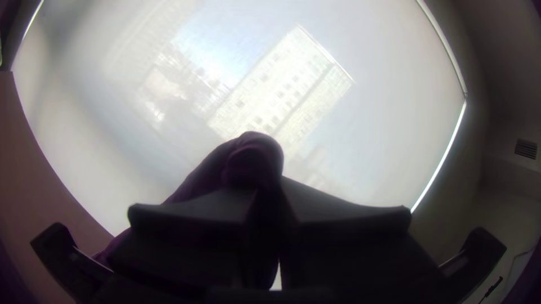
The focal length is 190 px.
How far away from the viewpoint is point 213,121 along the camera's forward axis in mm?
448

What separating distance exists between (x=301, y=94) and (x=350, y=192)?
332 millimetres

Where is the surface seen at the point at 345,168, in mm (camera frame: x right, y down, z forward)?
(213, 114, 522)

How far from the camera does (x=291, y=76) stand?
1.525 feet

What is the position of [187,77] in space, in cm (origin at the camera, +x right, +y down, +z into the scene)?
(-20.0, -12.4, 42.2)

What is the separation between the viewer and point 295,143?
1.605ft

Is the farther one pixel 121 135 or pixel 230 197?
pixel 121 135

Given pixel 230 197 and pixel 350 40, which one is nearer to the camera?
pixel 230 197

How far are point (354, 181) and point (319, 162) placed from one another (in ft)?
0.459

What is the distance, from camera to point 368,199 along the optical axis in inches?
21.78

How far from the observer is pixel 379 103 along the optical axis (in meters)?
0.504

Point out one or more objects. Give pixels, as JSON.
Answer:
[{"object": "shirt", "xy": [254, 155]}]

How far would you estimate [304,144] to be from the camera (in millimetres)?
493

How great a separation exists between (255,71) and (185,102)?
7.27 inches

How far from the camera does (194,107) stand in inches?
17.12

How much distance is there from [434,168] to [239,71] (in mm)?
850

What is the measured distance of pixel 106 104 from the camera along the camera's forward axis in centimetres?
37.8

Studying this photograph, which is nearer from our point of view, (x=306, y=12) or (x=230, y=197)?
(x=230, y=197)
